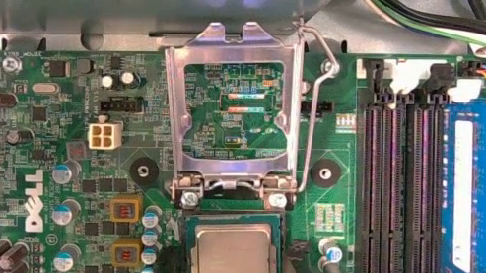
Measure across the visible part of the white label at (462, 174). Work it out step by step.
Actual size ≈ 5.4 cm
Opposite edges: (461, 269), (464, 121)
Size in pixels = √((464 - 461)² + (269 - 121)²) = 148 px
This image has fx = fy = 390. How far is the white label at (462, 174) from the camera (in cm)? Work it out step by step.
Distance from the camera = focal length × actual size / size in pixels = 390 × 5.4 / 148 = 14.2 cm
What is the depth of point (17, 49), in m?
0.17
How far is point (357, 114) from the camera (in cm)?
16.0
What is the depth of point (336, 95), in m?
0.16
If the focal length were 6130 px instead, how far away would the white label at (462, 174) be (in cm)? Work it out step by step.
Distance from the camera = focal length × actual size / size in pixels = 6130 × 5.4 / 148 = 223.7 cm
